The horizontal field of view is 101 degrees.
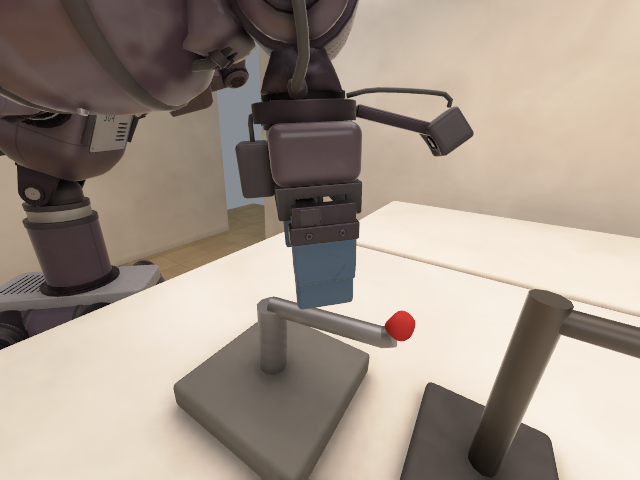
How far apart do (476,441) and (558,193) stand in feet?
5.526

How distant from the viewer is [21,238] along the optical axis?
5.549ft

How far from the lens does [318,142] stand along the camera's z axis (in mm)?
145

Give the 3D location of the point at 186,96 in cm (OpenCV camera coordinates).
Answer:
(-8.9, -9.6, 17.7)

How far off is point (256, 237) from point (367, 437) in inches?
108.53

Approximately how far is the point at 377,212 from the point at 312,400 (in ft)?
3.316

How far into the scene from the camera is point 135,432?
0.292 metres

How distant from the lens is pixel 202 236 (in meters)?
2.837

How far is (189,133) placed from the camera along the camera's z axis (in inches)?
97.18

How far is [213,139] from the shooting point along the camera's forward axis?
2.693 meters

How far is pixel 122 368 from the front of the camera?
14.56 inches

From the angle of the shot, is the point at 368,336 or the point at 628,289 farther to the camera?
the point at 628,289

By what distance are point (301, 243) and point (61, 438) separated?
36.4 centimetres

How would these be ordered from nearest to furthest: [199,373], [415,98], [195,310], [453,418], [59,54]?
[59,54] → [453,418] → [199,373] → [195,310] → [415,98]

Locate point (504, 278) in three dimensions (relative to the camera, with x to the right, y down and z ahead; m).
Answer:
(0.468, 0.098, 0.672)

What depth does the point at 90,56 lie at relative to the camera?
0.131m

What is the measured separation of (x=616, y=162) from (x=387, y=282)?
4.934ft

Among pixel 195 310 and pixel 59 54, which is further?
pixel 195 310

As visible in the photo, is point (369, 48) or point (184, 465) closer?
point (184, 465)

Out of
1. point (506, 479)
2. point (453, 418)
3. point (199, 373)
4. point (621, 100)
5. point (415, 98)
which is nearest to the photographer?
point (506, 479)

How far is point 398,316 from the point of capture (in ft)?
0.821

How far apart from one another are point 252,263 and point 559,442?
61.5 cm

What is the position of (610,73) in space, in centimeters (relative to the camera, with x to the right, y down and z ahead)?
(132.3, -75.9, 120.6)
